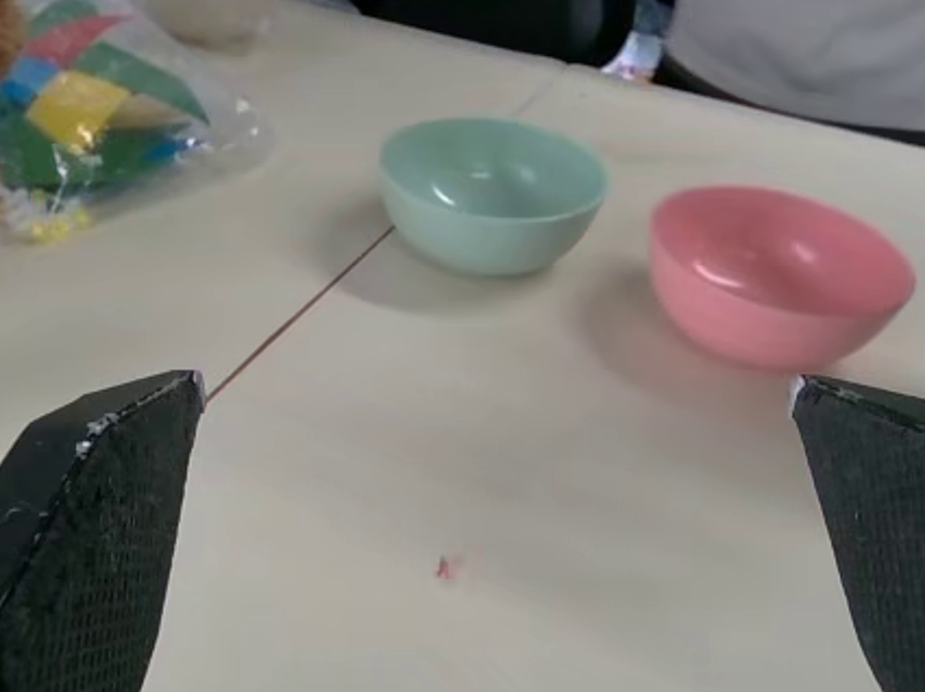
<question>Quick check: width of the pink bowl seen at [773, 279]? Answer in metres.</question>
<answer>Around 0.125 metres across.</answer>
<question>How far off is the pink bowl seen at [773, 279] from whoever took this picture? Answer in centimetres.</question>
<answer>It's 46.8 centimetres away.</answer>
